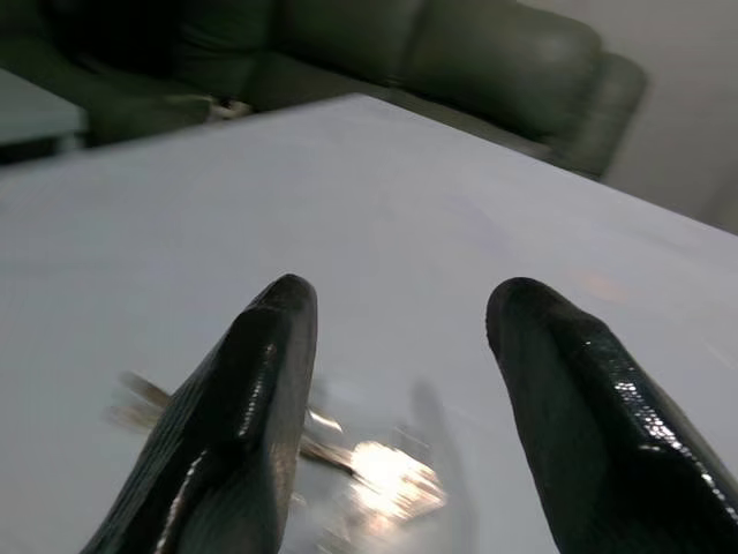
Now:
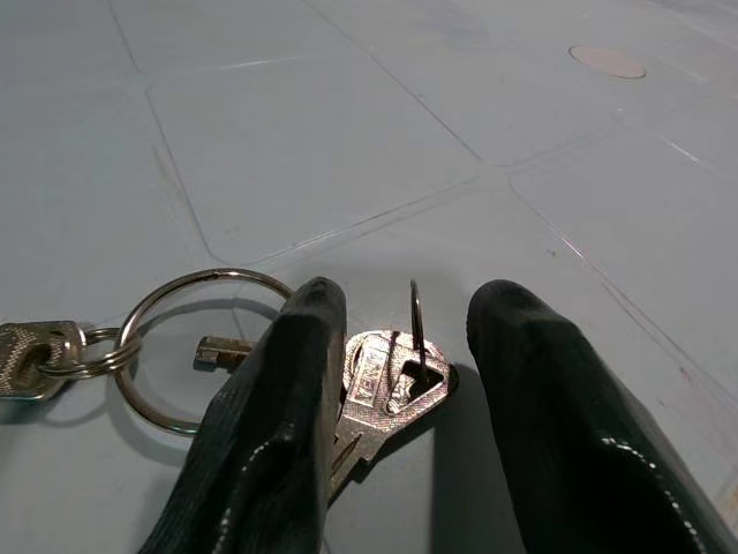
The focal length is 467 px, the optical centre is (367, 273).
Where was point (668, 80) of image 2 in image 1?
[620, 297]
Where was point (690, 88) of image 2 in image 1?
[635, 306]
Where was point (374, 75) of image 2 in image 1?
[409, 258]
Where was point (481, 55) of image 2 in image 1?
[486, 255]
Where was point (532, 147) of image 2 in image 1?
hidden
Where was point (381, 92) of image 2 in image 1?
[411, 271]
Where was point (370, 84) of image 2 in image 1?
[405, 264]
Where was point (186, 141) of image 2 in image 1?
hidden
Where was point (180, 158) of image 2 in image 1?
hidden
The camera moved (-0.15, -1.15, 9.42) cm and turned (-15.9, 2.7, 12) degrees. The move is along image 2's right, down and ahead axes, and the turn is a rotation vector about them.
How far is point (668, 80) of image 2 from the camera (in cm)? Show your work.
Match in image 1: (620, 297)
Lens distortion: small
With the camera's turn undone = (620, 297) rotated by (15.9, -2.7, -12) degrees = (587, 115)
Parallax in x = 587 - 668 = -81 px
Pixels from centre = 587 - 367 = 220 px
Depth = (focal length * move right - pixels from centre * move ahead) / parallax = (467 * (-0.15) - 220 * 9.42) / (-81) = (-70.05 - 2072.4) / (-81) = -2142.45 / (-81) = 26.4 cm
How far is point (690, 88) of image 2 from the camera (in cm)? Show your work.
Match in image 1: (635, 306)
Lens distortion: small
With the camera's turn undone = (635, 306) rotated by (15.9, -2.7, -12) degrees = (603, 121)
Parallax in x = 603 - 690 = -87 px
Pixels from centre = 603 - 367 = 236 px
Depth = (focal length * move right - pixels from centre * move ahead) / parallax = (467 * (-0.15) - 236 * 9.42) / (-87) = (-70.05 - 2223.12) / (-87) = -2293.17 / (-87) = 26.4 cm
